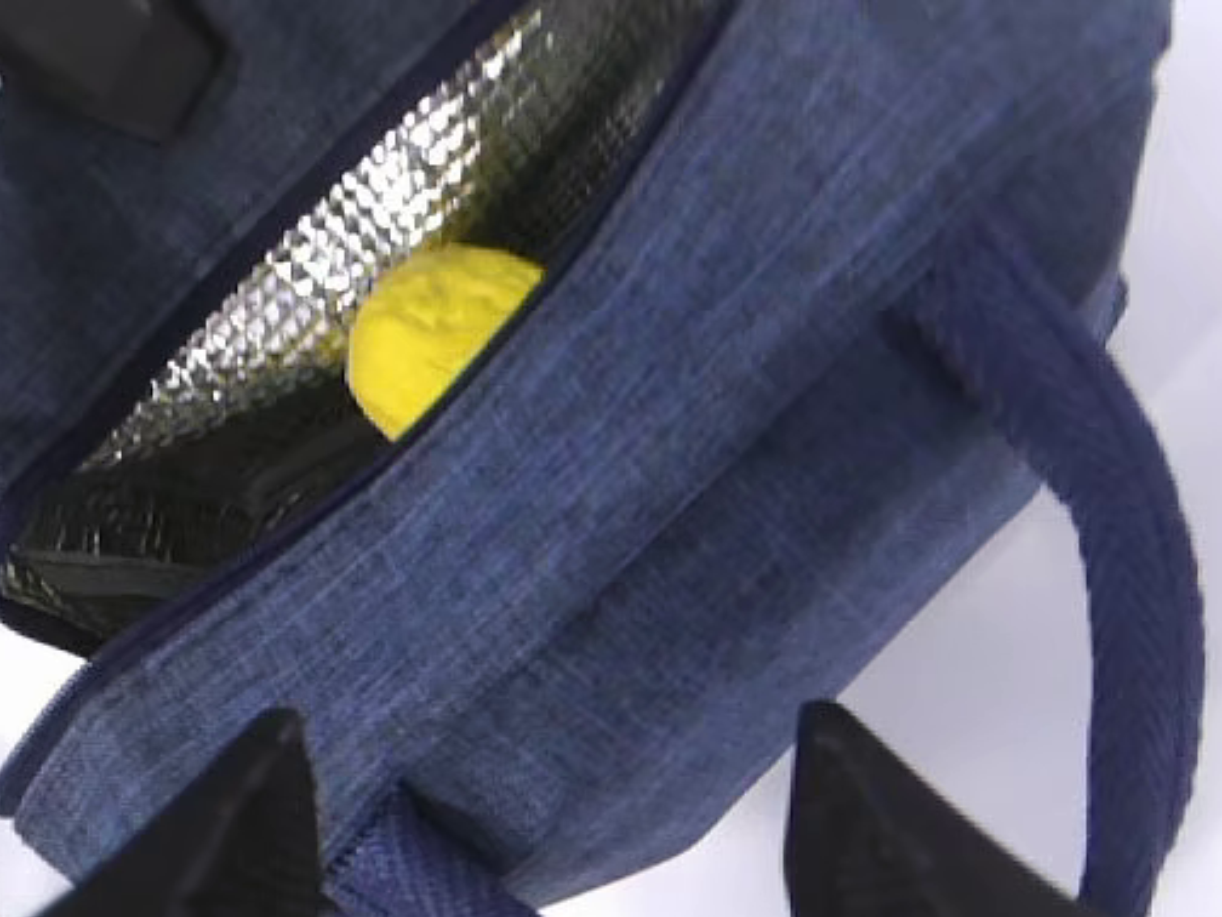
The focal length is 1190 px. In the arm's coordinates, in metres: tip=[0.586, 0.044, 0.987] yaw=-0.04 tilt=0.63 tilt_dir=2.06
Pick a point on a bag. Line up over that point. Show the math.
Bag: at (32, 309)
Spot straight below the gripper: (797, 709)
Gap right in the image ~ -0.110 m
Gap up in the image ~ 0.075 m
Image right, in the arm's axes = (cos(yaw), sin(yaw)) = (cos(-0.04), sin(-0.04)) = (0.999, -0.040)
Image up, in the arm's axes = (-sin(yaw), cos(yaw)) = (0.040, 0.999)
Move = gap right * image right + gap up * image up = -0.110 * (0.999, -0.040) + 0.075 * (0.040, 0.999) = (-0.107, 0.079) m
Goal = tip + move = (0.586, 0.044) + (-0.107, 0.079) = (0.479, 0.123) m
Distance to move = sqrt((-0.107)**2 + 0.079**2) = 0.133 m
Lined up before moving (within 0.02 m)? 0.133 >= 0.02, so no
